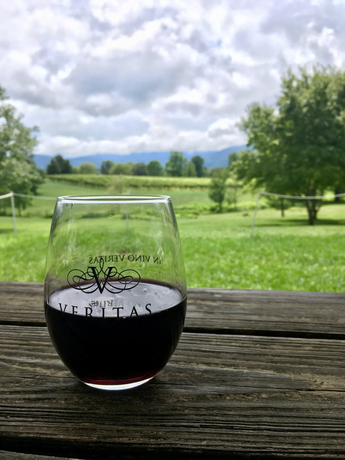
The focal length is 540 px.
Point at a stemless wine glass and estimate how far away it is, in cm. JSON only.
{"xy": [114, 287], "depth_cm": 32.1}
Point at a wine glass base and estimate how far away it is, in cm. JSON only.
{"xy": [117, 387], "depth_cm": 33.8}
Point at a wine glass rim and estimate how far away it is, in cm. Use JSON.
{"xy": [113, 199], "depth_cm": 32.5}
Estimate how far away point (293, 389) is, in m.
0.346
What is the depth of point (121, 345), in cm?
31.8
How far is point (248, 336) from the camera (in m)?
0.423
